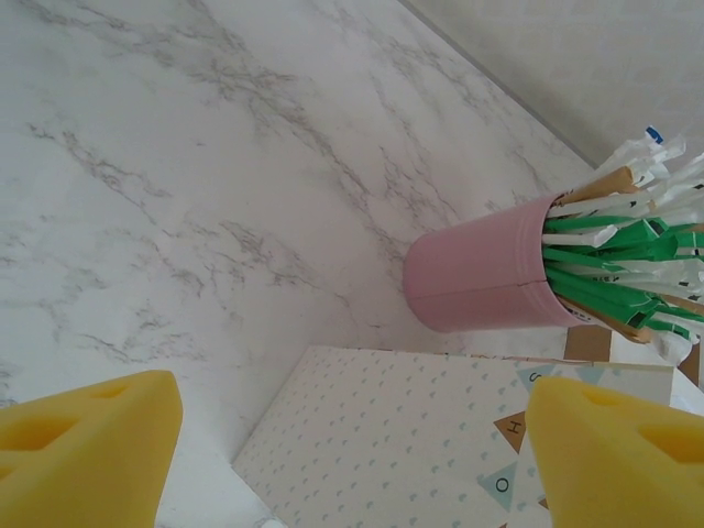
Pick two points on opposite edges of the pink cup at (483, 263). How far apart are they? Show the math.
Real size: about 9.2 cm
Opposite edges: (474, 221), (498, 328)
Apparent size = sqrt((498 - 474)^2 + (328 - 221)^2) = 110 px
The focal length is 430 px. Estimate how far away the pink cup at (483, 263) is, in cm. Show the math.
Distance from the camera = focal length * real size / apparent size = 430 * 9.2 / 110 = 36.0 cm
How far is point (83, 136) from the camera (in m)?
0.302
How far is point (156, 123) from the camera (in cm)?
32.9
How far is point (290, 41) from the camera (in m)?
0.403
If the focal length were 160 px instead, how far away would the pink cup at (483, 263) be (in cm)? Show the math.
Distance from the camera = focal length * real size / apparent size = 160 * 9.2 / 110 = 13.4 cm
